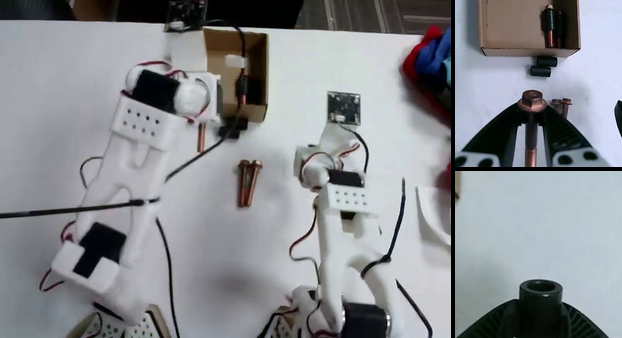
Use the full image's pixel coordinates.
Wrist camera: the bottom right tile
1. Give the depth of the surface at <474, 251> relative to the camera. (in millimeters) Roughly is fine.
197 mm
2. Compare the depth of the surface at <467, 280> and the sleeve at <540, 333>; which is closer to the camera?
The sleeve at <540, 333>
3. Give me the range from the camera to the surface at <510, 216>. (in millimeters) Roughly is fine.
202 mm
4. Which sits closer to the camera, the surface at <486, 321> or the surface at <508, 288>, in this frame?
The surface at <486, 321>
5. What's the camera depth reading for the surface at <536, 248> in millimeters? Roughly is fine.
195 mm
6. What's the z-distance of the surface at <565, 236> from the camera in millimeters? Roughly is fine.
196 mm
7. How much distance lies between the sleeve at <540, 333> and the surface at <565, 236>, point to point in millimeters? Roughly is fine.
90 mm
